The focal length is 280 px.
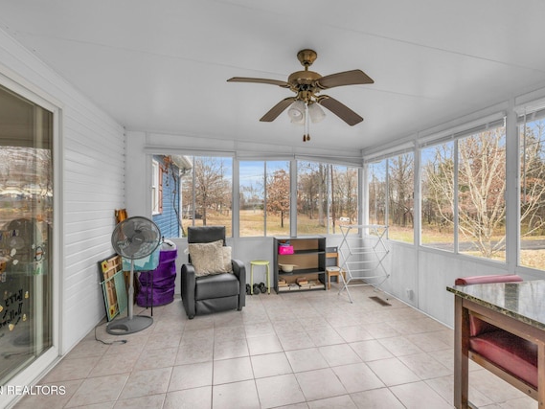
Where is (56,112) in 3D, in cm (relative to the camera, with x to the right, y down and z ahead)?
(-189, -81, 256)

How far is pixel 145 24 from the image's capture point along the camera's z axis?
1.77m

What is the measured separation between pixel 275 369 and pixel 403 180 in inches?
128

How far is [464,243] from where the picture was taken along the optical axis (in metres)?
3.20

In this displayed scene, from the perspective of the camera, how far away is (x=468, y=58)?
2.04 meters

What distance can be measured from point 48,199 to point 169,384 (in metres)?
1.83

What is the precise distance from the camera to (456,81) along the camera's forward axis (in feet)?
7.97

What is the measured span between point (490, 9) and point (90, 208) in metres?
3.78

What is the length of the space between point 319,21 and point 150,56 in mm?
1289

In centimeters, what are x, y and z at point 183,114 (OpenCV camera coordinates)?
(-109, -111, 353)

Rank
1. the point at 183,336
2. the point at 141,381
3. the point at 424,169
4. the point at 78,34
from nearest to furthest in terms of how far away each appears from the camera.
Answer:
the point at 78,34, the point at 141,381, the point at 183,336, the point at 424,169

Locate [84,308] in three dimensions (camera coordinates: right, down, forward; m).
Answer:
(-1.97, 1.10, 3.06)

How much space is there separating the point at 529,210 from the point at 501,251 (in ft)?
1.64

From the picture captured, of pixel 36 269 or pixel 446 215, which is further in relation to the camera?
pixel 446 215

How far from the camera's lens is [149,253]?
325 cm

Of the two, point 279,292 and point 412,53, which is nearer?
point 412,53

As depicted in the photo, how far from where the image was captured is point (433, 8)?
1526mm

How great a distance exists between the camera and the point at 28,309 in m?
2.25

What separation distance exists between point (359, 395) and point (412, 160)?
3.23 meters

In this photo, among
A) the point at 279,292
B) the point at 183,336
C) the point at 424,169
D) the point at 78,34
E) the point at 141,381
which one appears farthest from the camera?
the point at 279,292

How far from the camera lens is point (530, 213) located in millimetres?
2533

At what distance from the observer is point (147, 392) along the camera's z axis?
2152mm
